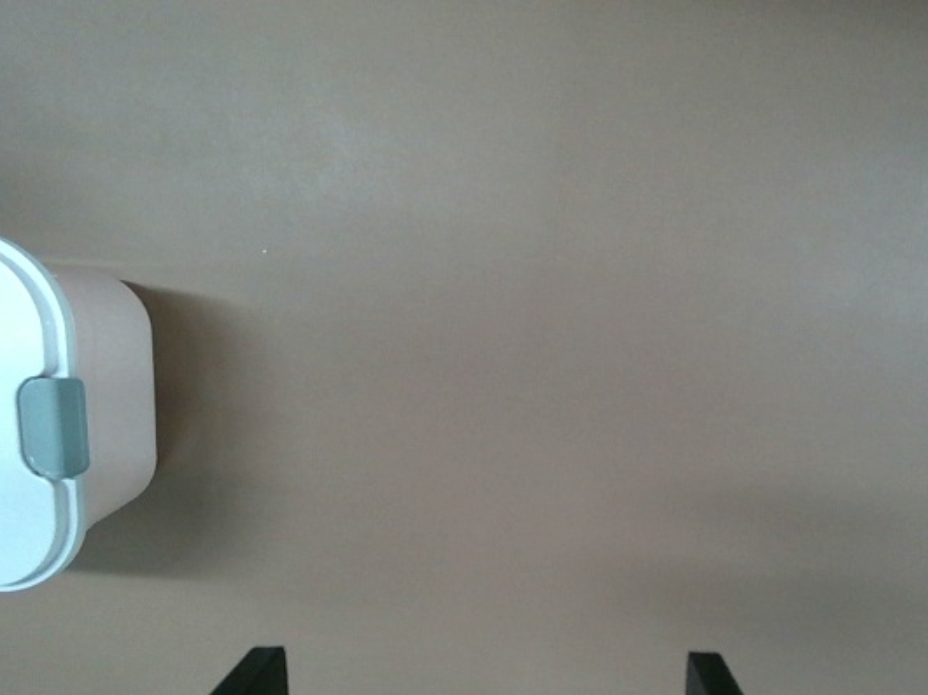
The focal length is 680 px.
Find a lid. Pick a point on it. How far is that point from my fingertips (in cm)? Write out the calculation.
Where the fingertips would meet: at (493, 669), depth ≈ 16.4 cm
Lid: at (30, 398), depth ≈ 41.7 cm
Forward = object depth - fingertip depth = 41.7 - 16.4 = 25.3 cm
Right of the fingertips ≈ -30.5 cm
Down from the fingertips ≈ -7.5 cm
Distance = √(forward² + right² + down²) = √(25.3² + (-30.5)² + (-7.5)²) = 40.3 cm
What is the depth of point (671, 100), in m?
0.52
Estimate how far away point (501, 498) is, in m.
0.58
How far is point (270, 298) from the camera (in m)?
0.56
